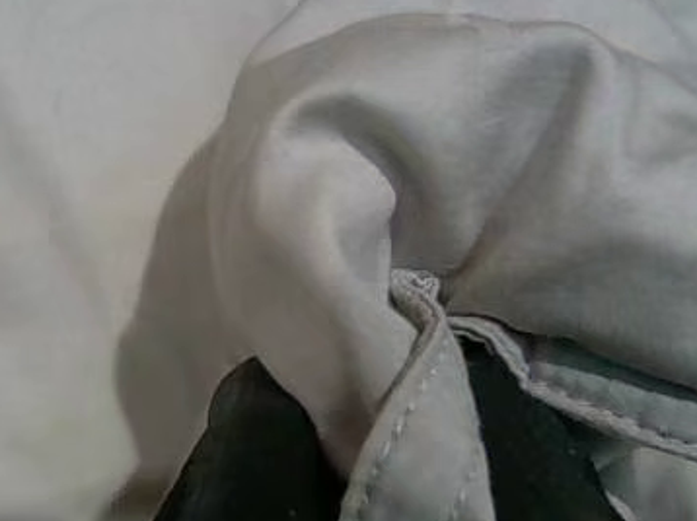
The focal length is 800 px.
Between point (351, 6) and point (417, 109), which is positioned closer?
point (417, 109)

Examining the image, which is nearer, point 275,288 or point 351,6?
point 275,288

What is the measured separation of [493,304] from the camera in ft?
0.276

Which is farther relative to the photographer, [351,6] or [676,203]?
[351,6]

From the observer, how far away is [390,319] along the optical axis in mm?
70

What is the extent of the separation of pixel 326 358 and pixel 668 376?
37mm

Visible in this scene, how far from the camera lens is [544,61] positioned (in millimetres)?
82

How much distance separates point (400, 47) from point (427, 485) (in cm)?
4.6

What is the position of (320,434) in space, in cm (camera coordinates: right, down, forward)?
(-0.3, 1.5, 6.8)

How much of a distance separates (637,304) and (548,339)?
1.0 centimetres

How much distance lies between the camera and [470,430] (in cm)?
6.3

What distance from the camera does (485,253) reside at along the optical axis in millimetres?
85

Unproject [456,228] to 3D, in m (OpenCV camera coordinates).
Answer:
(0.011, -0.003, 0.085)

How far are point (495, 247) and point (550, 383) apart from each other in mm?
16

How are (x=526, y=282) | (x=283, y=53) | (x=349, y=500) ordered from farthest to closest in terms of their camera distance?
1. (x=283, y=53)
2. (x=526, y=282)
3. (x=349, y=500)

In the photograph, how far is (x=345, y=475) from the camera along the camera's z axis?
6.6 centimetres

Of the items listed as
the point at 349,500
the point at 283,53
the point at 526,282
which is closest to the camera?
the point at 349,500

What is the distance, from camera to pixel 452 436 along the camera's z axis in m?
0.061

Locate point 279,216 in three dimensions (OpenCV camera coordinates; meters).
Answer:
(-0.007, -0.004, 0.075)

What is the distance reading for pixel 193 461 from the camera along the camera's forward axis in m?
0.069

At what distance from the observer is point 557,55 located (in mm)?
83

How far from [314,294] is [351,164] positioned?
0.015 m
